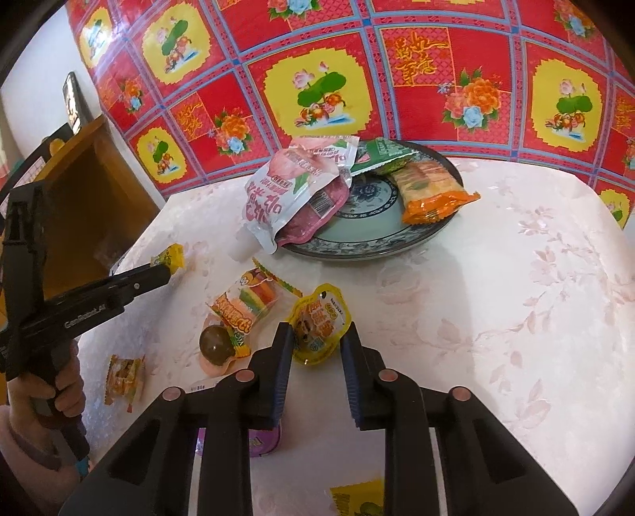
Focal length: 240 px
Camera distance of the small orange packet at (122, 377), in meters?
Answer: 0.128 meters.
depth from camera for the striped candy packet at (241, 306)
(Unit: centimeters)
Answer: 14.1 centimeters.
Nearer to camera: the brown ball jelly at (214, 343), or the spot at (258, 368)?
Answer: The spot at (258, 368).
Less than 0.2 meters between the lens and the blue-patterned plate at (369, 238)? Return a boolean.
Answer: True
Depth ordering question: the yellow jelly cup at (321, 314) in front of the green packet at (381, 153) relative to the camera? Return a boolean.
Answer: True
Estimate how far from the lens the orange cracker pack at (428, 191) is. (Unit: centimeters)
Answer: 13.3 centimeters.
